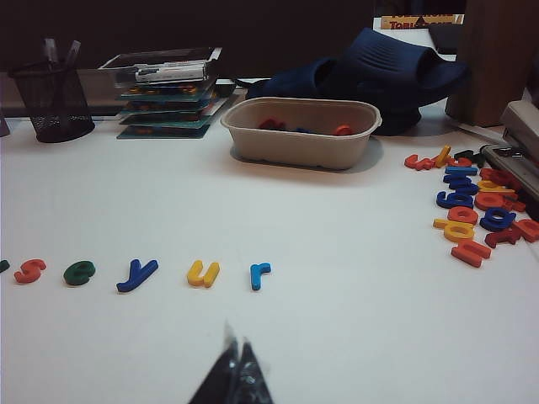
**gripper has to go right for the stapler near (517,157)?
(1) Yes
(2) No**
1

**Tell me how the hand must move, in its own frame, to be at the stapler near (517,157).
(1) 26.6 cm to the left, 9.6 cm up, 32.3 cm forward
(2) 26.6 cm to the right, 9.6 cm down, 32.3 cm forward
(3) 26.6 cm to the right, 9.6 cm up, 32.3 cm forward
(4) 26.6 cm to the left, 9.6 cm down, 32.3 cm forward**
2

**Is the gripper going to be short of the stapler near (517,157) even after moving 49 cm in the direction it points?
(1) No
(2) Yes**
1

